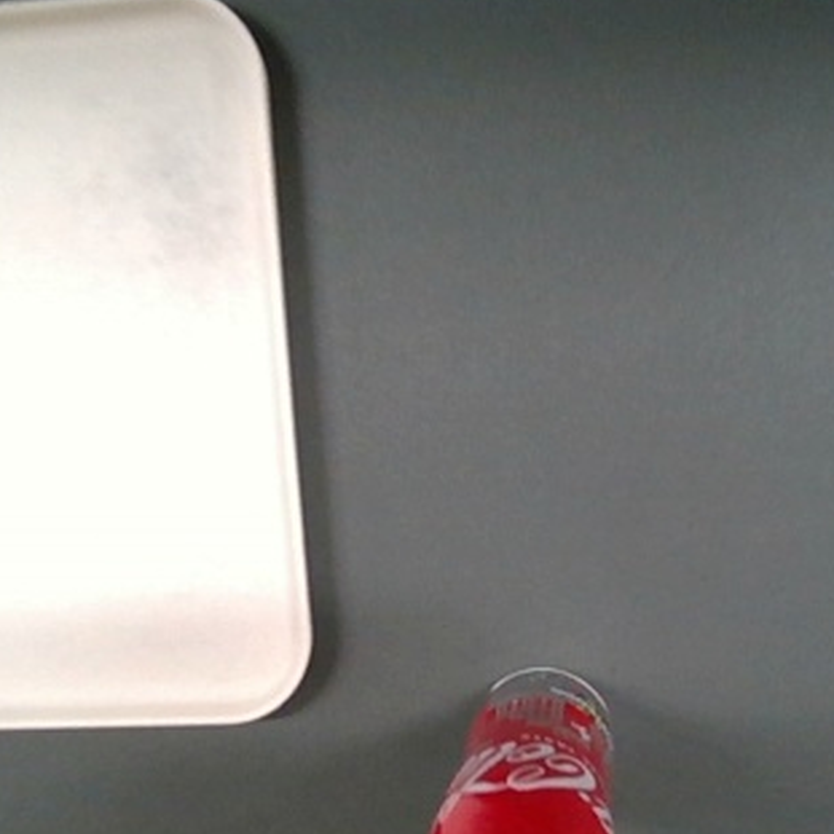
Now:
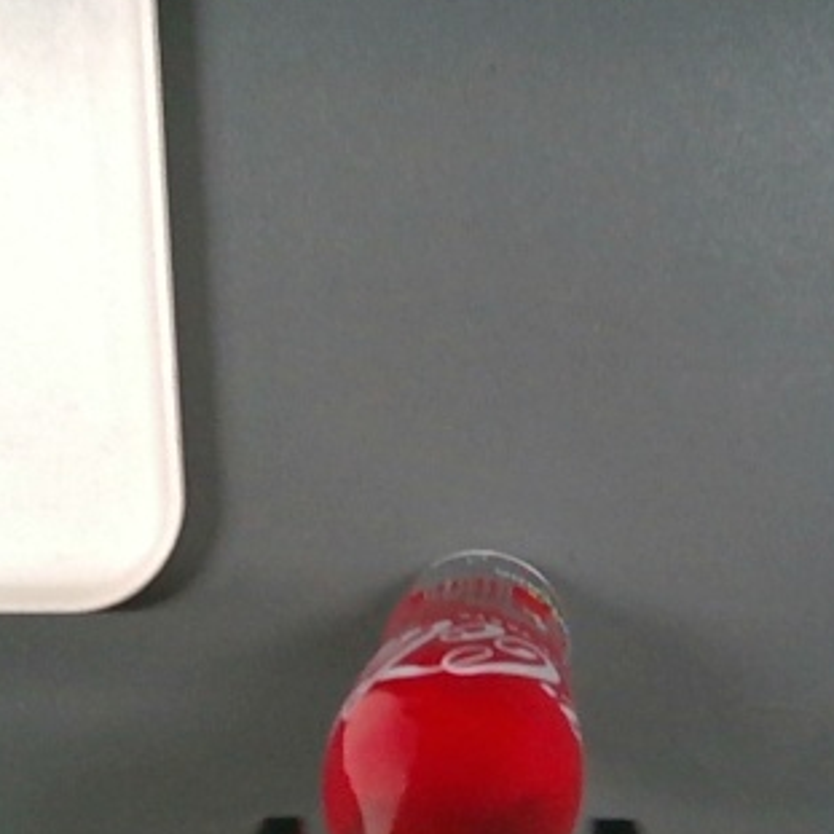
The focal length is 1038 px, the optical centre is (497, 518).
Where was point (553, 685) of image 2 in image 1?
[589, 791]
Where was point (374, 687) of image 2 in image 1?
[461, 798]
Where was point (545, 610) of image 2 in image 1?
[590, 720]
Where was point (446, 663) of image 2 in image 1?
[511, 781]
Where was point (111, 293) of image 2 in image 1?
[252, 480]
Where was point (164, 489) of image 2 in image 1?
[296, 628]
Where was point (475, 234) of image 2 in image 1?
[528, 425]
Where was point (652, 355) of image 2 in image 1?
[670, 512]
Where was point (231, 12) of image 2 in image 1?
[337, 268]
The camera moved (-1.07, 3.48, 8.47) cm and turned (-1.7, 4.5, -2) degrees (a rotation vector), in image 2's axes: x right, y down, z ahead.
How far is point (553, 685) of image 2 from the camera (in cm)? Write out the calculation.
In image 1: (589, 791)
Lens distortion: small
Without the rotation = (589, 791) rotated by (1.7, -4.5, 2) degrees = (498, 759)
Shift in y = 759 − 685 = 74 px
Pixels from centre = 759 − 518 = 241 px
Depth = (focal length × move down − pixels from centre × move ahead) ÷ shift = (1038 × 3.48 − 241 × 8.47) ÷ 74 = (3612.24 − 2041.27) ÷ 74 = 1570.97 ÷ 74 = 21.2 cm
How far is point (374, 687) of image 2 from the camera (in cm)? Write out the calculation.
In image 1: (461, 798)
Lens distortion: small
Without the rotation = (461, 798) rotated by (1.7, -4.5, 2) degrees = (370, 764)
Shift in y = 764 − 687 = 77 px
Pixels from centre = 764 − 518 = 246 px
Depth = (focal length × move down − pixels from centre × move ahead) ÷ shift = (1038 × 3.48 − 246 × 8.47) ÷ 77 = (3612.24 − 2083.62) ÷ 77 = 1528.62 ÷ 77 = 19.9 cm
